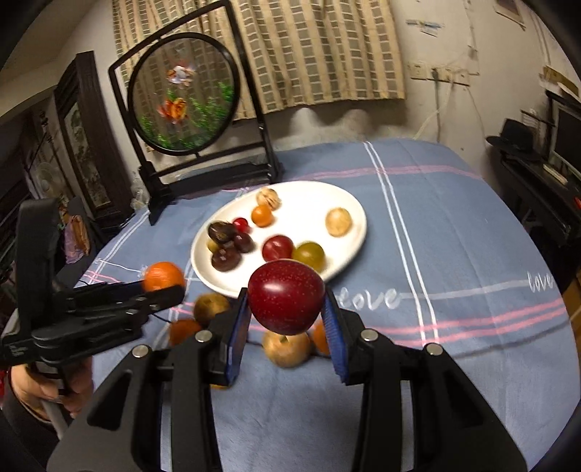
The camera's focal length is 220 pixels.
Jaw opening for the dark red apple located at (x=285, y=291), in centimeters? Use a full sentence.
The real-world width of the dark red apple located at (x=285, y=291) is close to 3.8 cm.
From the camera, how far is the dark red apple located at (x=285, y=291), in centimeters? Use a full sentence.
The dark red apple located at (x=285, y=291) sits 10.0 cm from the camera.
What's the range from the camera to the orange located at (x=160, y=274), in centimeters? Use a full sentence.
The orange located at (x=160, y=274) is at a depth of 17.6 cm.
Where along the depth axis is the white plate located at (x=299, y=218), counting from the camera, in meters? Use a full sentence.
Relative to the camera, the white plate located at (x=299, y=218) sits at a depth of 0.360 m.
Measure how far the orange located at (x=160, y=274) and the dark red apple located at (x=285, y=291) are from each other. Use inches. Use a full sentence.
Between the orange located at (x=160, y=274) and the dark red apple located at (x=285, y=291), the distance is 5.4 in.
